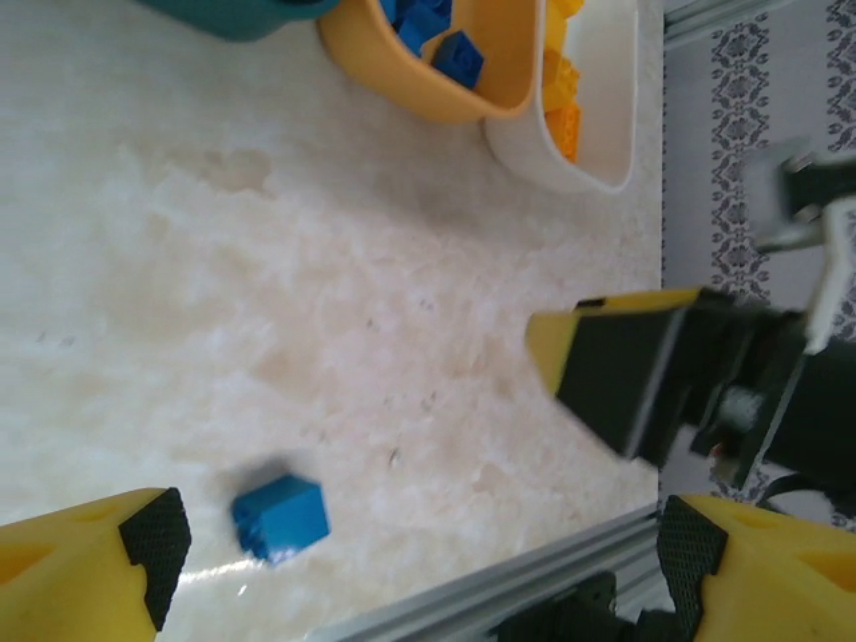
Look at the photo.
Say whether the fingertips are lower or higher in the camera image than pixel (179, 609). higher
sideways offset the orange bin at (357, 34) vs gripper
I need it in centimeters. left 3.9cm
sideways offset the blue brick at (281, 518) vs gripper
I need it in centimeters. left 7.5cm
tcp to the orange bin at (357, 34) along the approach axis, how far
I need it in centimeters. 28.1cm
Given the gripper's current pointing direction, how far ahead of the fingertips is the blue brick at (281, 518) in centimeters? 13.6cm
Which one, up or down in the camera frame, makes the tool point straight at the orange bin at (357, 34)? up
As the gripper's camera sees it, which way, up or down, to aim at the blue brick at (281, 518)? down
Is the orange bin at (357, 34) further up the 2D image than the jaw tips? yes
